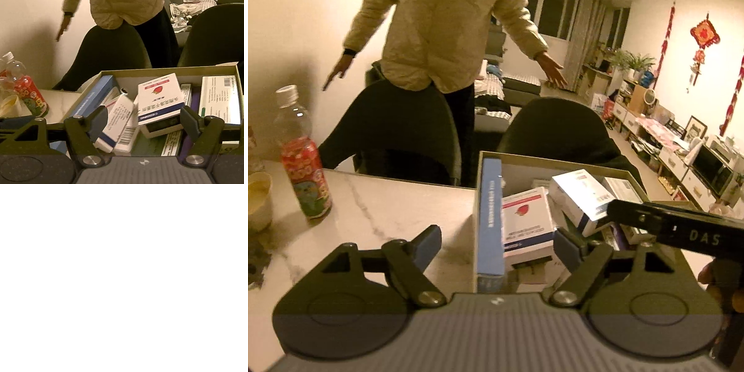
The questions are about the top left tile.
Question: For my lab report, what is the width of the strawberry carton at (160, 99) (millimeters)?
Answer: About 60 mm across.

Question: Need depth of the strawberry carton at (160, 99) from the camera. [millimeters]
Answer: That's 223 mm.

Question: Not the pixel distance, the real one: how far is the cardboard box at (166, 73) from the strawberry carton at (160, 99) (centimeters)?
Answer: It's about 7 cm.

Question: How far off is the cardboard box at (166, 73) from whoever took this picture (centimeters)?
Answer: Roughly 28 cm from the viewpoint.

